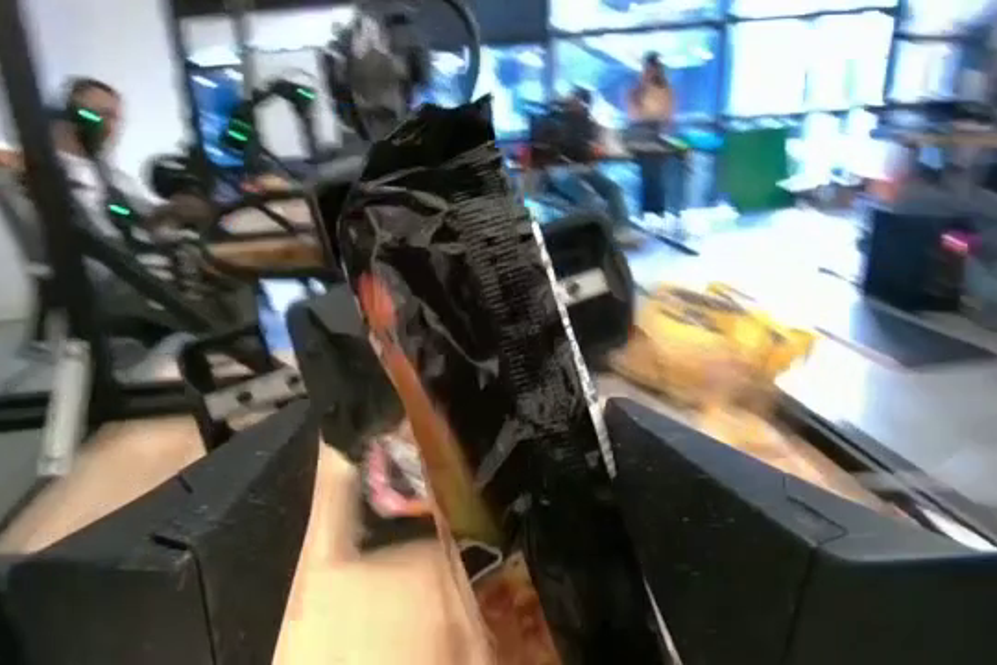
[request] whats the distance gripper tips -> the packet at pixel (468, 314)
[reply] 2.2 centimeters.
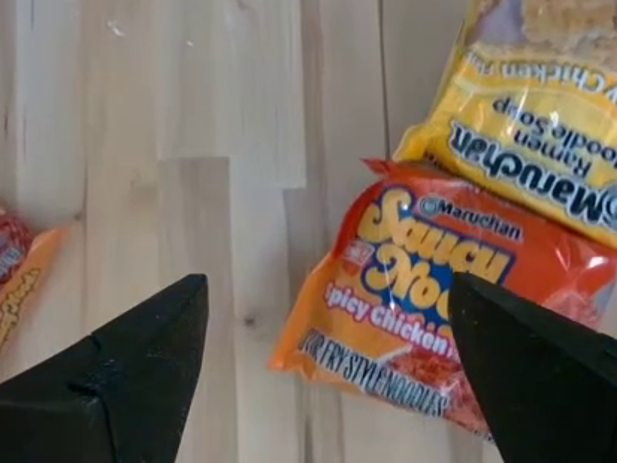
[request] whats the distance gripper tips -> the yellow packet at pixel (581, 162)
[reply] 17.3 centimeters.
